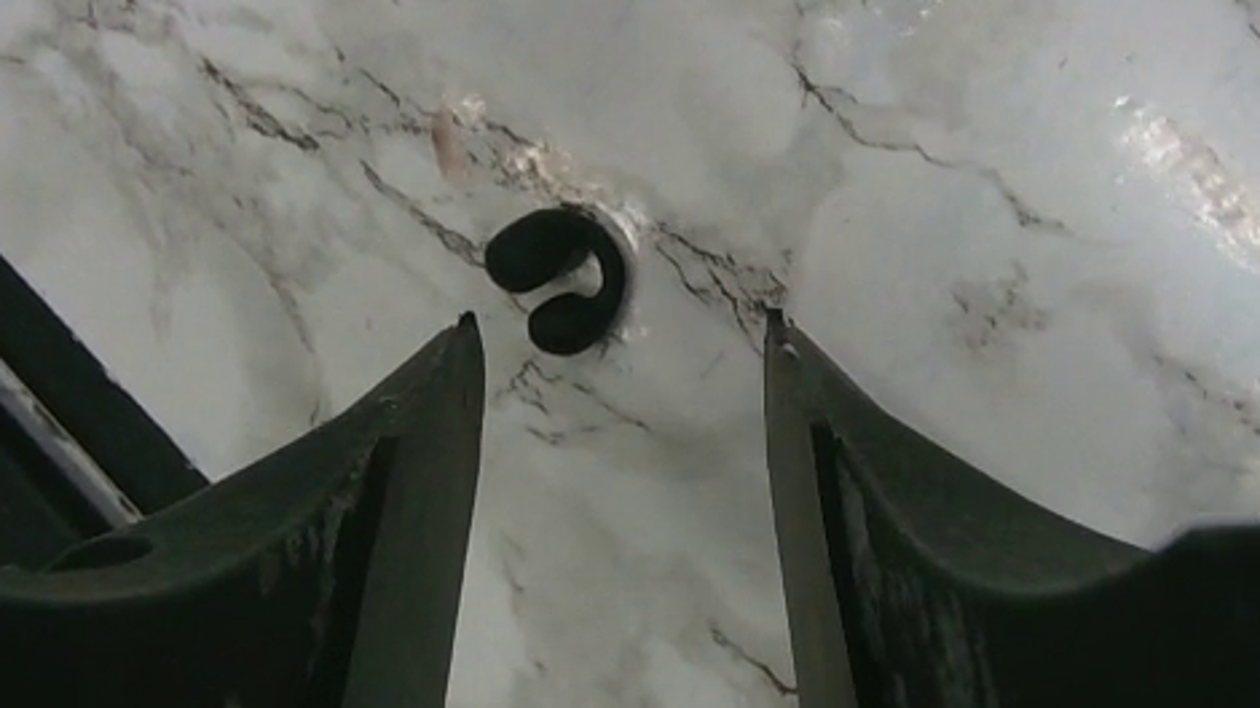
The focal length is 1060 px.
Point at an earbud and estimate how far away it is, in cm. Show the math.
Location: (553, 240)
Edges: (528, 216), (605, 336)
Apparent span = √((605 − 528)² + (336 − 216)²) = 143 px
True span ≈ 2.6 cm
Depth = focal length × true span ÷ apparent span = 1060 × 2.6 ÷ 143 = 19.3 cm
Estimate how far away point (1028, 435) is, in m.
0.185
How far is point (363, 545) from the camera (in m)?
0.091
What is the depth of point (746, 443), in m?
0.196
